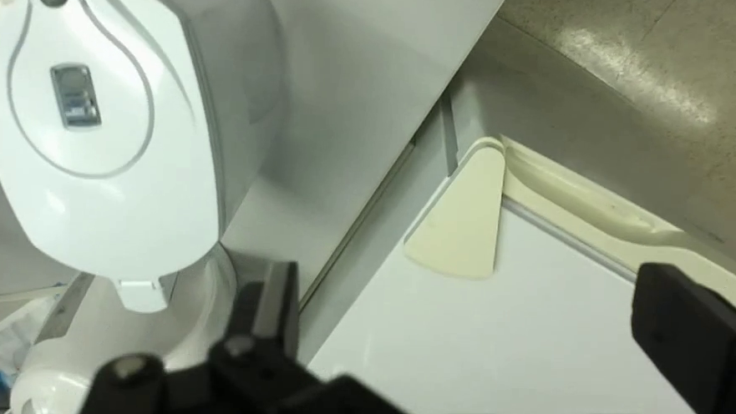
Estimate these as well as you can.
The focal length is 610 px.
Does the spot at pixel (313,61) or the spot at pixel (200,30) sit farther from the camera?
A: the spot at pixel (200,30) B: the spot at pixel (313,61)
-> B
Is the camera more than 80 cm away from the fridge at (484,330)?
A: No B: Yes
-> A
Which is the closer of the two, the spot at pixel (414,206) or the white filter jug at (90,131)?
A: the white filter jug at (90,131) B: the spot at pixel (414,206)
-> A
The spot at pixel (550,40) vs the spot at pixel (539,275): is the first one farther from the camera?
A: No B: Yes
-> B
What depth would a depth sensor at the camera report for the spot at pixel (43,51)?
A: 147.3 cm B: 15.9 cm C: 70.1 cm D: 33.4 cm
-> D
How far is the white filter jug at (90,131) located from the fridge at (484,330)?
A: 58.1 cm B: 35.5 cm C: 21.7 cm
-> B
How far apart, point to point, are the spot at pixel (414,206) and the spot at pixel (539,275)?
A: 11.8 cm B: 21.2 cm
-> A
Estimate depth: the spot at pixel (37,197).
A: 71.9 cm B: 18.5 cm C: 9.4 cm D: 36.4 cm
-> D
